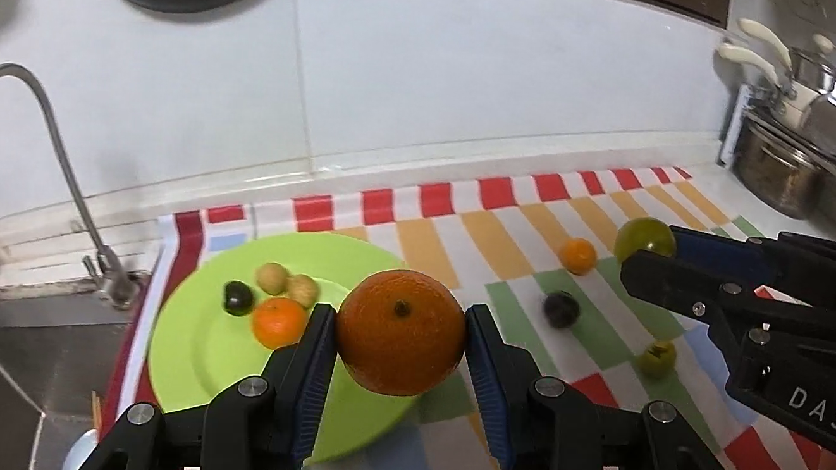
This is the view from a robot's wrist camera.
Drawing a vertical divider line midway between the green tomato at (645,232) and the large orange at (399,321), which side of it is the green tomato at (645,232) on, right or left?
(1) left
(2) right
2
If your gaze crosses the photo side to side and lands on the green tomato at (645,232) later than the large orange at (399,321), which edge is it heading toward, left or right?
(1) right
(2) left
1
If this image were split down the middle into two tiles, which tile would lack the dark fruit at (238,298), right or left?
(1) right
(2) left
1
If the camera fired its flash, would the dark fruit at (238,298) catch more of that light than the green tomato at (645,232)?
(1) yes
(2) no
2
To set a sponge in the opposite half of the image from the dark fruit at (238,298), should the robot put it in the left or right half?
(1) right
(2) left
1
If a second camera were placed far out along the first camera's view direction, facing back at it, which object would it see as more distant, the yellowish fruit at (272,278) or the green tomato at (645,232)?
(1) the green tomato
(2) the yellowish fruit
1
